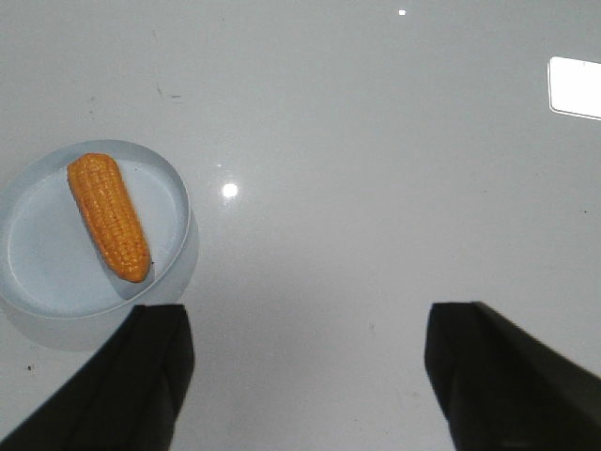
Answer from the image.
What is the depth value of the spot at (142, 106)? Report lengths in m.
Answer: The camera is 0.513 m from the spot at (142, 106).
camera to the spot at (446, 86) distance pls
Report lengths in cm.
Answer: About 53.5 cm from the camera.
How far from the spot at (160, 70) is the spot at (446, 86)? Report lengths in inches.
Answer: Around 13.0 in.
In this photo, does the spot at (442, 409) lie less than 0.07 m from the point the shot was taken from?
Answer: no
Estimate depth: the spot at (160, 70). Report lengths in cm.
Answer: 53.8 cm, roughly.
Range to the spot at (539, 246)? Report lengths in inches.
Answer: The depth is 17.5 in.
